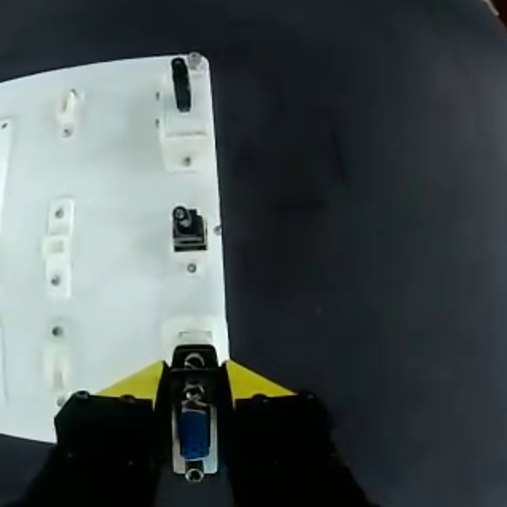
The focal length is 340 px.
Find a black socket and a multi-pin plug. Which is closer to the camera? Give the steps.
Black socket: pixel (192, 227), depth ≈ 16.7 cm
Multi-pin plug: pixel (195, 440), depth ≈ 9.4 cm
Compare the depths: 9.4 < 16.7
Answer: multi-pin plug
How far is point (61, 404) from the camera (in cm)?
16.7
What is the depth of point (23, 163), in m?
0.195
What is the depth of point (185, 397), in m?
0.099
